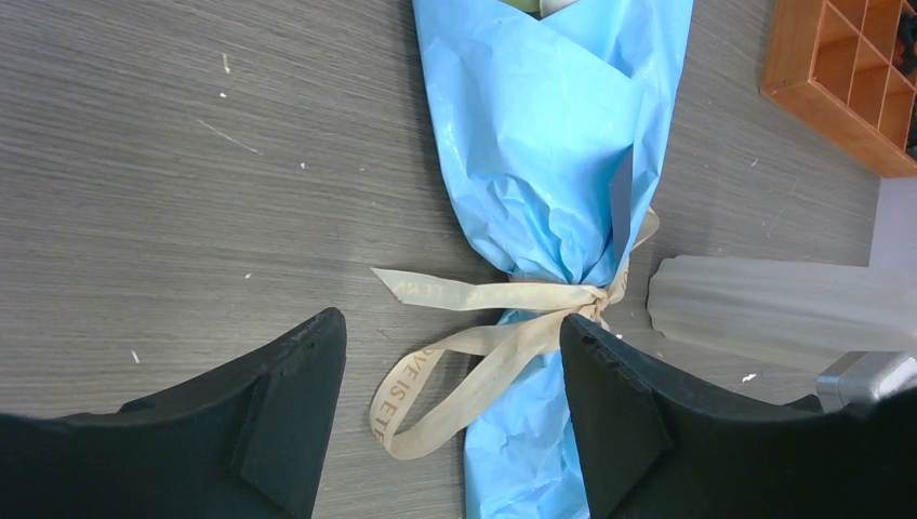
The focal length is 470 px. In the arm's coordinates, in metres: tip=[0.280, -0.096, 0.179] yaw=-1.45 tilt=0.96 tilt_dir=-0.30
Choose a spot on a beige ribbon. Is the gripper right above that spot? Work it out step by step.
Beige ribbon: pixel (510, 343)
Going straight down, the gripper lands at: (320, 285)
Offset right in the image ~ 0.110 m
Offset up in the image ~ -0.039 m
Image right, in the arm's axes = (cos(yaw), sin(yaw)) = (cos(-1.45), sin(-1.45)) = (0.121, -0.993)
Image up, in the arm's axes = (-sin(yaw), cos(yaw)) = (0.993, 0.121)
Move = offset right * image right + offset up * image up = 0.110 * (0.121, -0.993) + (-0.039) * (0.993, 0.121) = (-0.025, -0.114) m
New position = tip + move = (0.280, -0.096) + (-0.025, -0.114) = (0.255, -0.210) m
Distance to move = sqrt((-0.025)**2 + (-0.114)**2) = 0.117 m
Lined up (within 0.02 m)? 0.117 >= 0.02, so no
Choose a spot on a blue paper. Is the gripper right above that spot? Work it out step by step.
Blue paper: pixel (552, 89)
Going straight down, the gripper lands at: (320, 285)
Offset right in the image ~ 0.117 m
Offset up in the image ~ 0.118 m
Image right, in the arm's axes = (cos(yaw), sin(yaw)) = (cos(-1.45), sin(-1.45)) = (0.121, -0.993)
Image up, in the arm's axes = (-sin(yaw), cos(yaw)) = (0.993, 0.121)
Move = offset right * image right + offset up * image up = 0.117 * (0.121, -0.993) + 0.118 * (0.993, 0.121) = (0.131, -0.102) m
New position = tip + move = (0.280, -0.096) + (0.131, -0.102) = (0.411, -0.198) m
Distance to move = sqrt(0.131**2 + (-0.102)**2) = 0.166 m
Lined up (within 0.02 m)? 0.166 >= 0.02, so no
